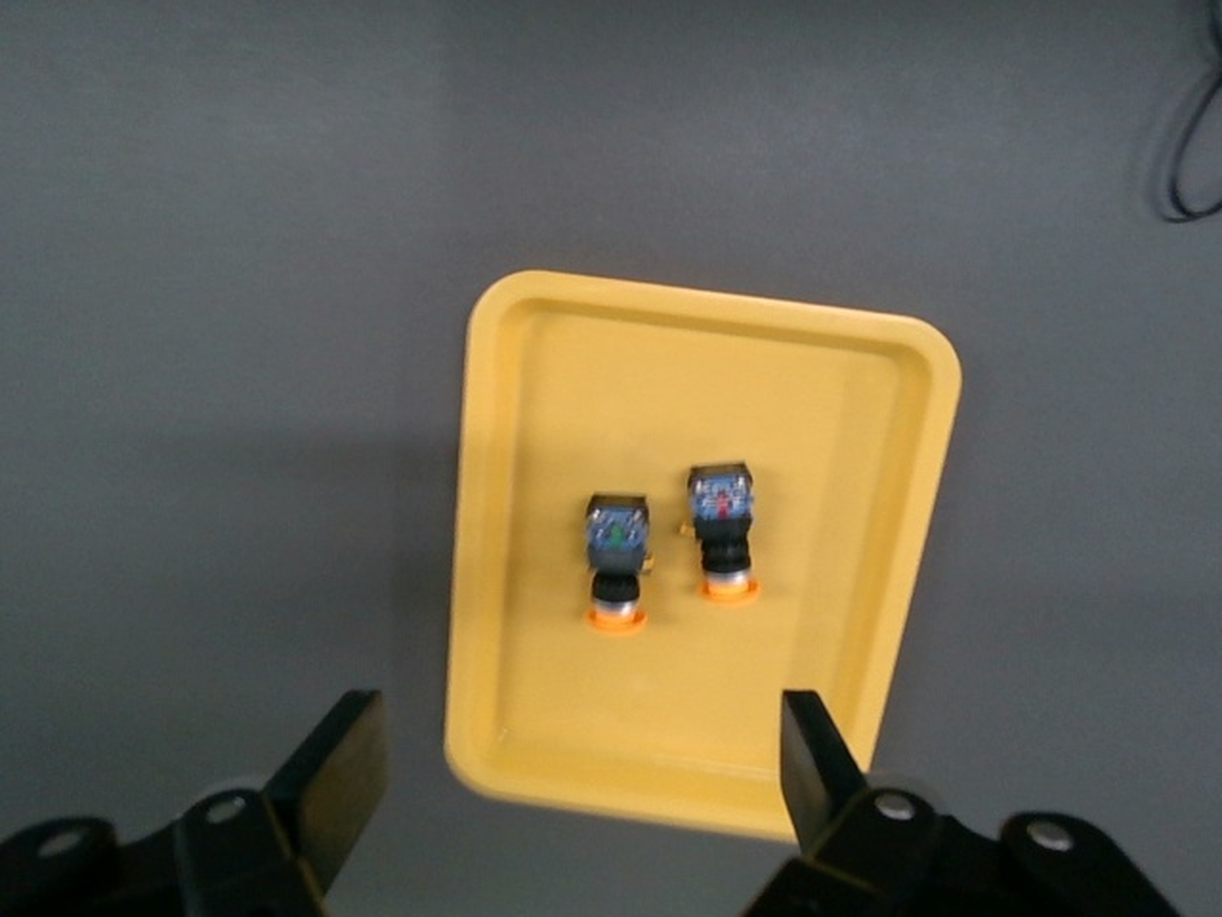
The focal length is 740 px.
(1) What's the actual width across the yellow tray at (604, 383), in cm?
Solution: 26.5 cm.
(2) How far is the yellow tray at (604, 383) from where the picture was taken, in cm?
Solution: 43.0 cm.
